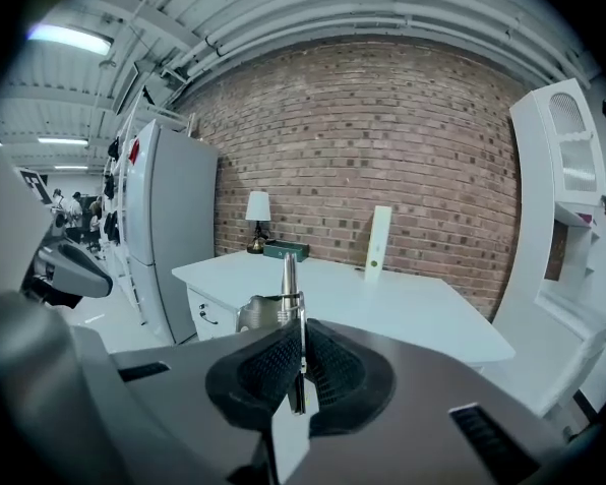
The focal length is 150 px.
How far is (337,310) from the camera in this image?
420 mm

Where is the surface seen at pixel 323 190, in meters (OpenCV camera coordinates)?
(0.123, -0.307, 0.877)

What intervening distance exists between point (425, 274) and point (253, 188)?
123.4 centimetres

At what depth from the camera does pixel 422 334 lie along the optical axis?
303 millimetres

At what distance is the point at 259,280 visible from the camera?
22.98 inches

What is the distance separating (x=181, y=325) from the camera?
2.922ft

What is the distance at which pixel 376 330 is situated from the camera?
0.333 meters

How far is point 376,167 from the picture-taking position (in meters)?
0.758

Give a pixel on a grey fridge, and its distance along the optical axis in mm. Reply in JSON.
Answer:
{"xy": [170, 227], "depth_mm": 799}

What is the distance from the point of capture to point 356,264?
0.866 metres

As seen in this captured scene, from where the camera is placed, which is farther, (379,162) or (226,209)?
(226,209)

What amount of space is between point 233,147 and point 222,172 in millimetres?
220

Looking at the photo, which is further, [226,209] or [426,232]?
[226,209]

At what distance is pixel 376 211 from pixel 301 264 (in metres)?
0.449

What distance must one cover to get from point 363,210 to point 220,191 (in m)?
1.109

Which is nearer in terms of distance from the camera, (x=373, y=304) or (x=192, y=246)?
(x=373, y=304)

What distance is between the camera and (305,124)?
854mm

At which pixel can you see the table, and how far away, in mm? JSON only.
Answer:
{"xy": [383, 302], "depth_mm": 468}

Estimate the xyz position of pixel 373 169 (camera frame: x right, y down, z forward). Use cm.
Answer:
(39.4, -40.9, 76.5)
